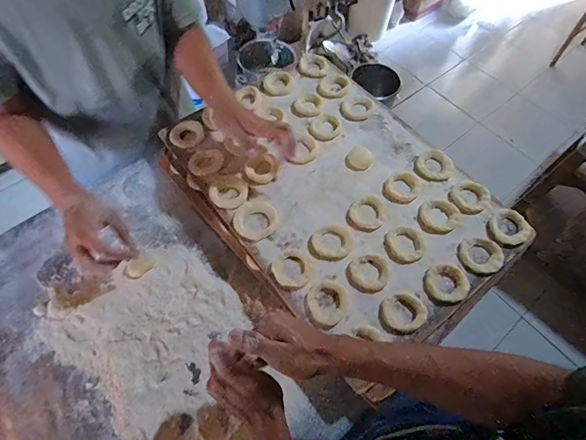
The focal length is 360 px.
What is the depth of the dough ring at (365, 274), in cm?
56.5
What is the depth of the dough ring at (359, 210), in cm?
62.0
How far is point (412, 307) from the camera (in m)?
0.530
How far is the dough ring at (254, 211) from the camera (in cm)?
61.1
